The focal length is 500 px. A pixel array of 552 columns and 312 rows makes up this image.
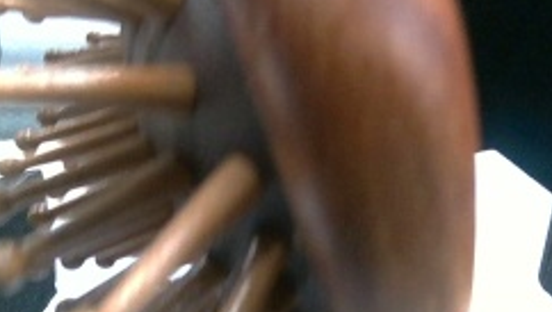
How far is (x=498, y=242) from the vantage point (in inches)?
15.33

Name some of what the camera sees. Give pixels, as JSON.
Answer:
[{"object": "blurred brush", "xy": [331, 135]}]

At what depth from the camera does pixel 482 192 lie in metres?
0.446

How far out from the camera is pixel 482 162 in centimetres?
49.2

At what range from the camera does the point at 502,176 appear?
1.581ft
